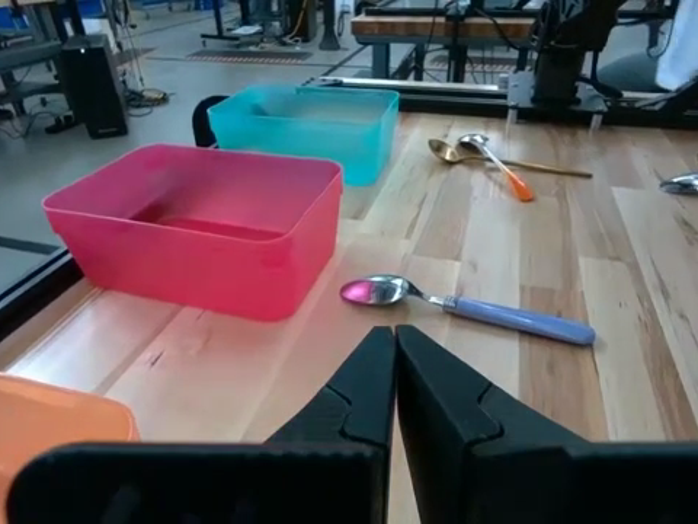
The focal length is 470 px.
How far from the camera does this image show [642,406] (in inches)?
9.72

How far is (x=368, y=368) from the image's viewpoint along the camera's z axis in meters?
0.080

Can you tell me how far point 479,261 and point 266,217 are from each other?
0.179 m

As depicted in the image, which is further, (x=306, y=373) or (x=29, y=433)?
(x=306, y=373)

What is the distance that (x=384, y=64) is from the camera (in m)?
1.701

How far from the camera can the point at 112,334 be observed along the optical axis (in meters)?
0.306

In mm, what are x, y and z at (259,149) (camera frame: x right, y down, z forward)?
(-93, -118, 496)

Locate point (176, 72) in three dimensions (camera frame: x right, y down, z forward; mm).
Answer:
(-1663, -1835, 4575)

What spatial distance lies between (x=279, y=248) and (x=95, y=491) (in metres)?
0.243

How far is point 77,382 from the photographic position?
0.892ft

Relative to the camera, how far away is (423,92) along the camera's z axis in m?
0.726

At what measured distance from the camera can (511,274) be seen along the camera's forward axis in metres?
0.350

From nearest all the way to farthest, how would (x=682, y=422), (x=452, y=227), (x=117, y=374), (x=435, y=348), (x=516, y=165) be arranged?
(x=435, y=348)
(x=682, y=422)
(x=117, y=374)
(x=452, y=227)
(x=516, y=165)

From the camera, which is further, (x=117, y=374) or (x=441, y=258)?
(x=441, y=258)

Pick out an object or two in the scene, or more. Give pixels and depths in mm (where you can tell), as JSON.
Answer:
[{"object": "purple-handled spoon", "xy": [468, 304], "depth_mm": 308}, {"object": "teal bin", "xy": [310, 128], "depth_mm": 465}, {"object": "glossy pink bin", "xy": [199, 227]}]

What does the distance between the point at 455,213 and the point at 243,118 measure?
234 mm

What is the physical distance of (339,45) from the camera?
494.3 cm

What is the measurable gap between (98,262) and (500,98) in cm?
58.6
